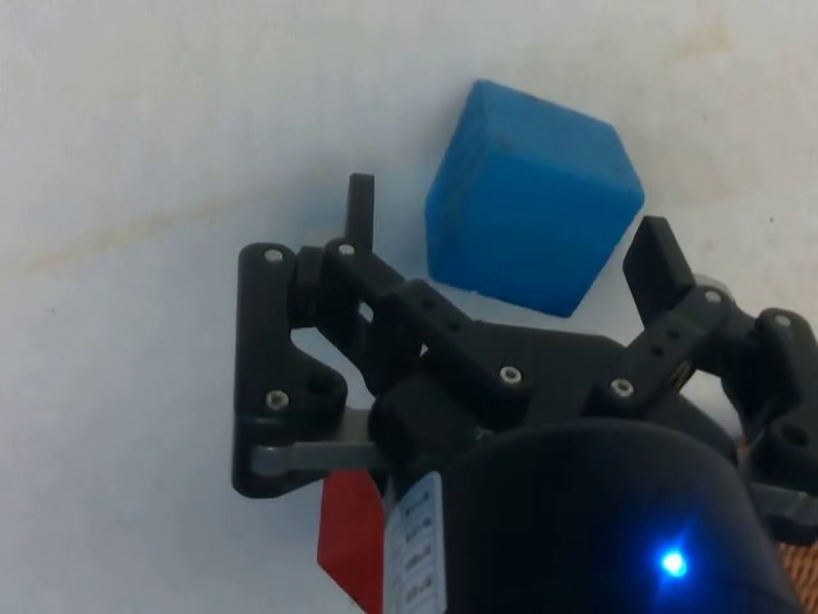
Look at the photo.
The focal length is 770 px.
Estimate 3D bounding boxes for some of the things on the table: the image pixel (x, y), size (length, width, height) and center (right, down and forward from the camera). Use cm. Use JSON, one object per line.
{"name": "blue cube", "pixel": [529, 197], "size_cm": [4.9, 4.9, 5.2], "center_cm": [3.6, -3.7, 24.9]}

